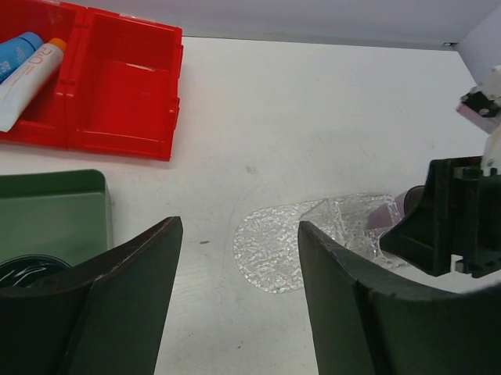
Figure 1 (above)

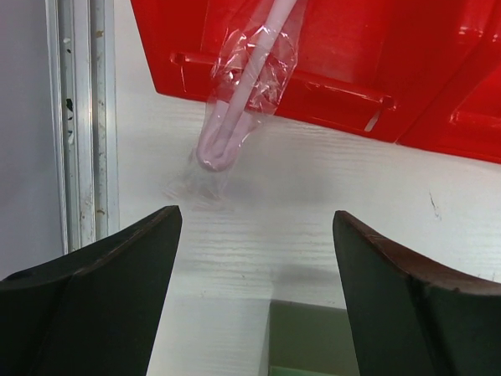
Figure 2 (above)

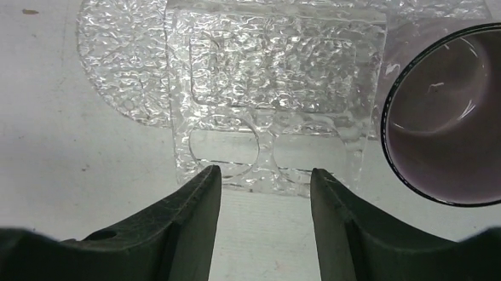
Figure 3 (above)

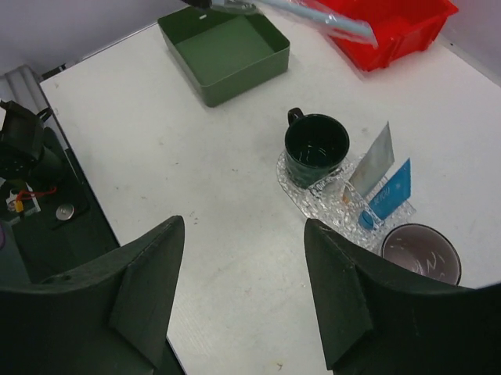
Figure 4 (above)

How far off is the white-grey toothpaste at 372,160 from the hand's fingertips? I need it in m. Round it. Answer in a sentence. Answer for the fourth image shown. I'd put it at 0.25 m.
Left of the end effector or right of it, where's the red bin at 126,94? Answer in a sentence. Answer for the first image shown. It's left for the red bin at 126,94.
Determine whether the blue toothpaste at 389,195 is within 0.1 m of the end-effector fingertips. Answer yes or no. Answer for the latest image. no
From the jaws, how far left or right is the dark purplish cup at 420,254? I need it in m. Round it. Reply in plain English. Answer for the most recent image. 0.23 m right to line up with the dark purplish cup at 420,254.
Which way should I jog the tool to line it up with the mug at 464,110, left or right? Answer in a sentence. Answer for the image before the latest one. For the mug at 464,110, it's right.
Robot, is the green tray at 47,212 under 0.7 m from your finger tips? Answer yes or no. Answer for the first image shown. yes
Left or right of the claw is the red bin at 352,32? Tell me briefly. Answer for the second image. Right, I think.
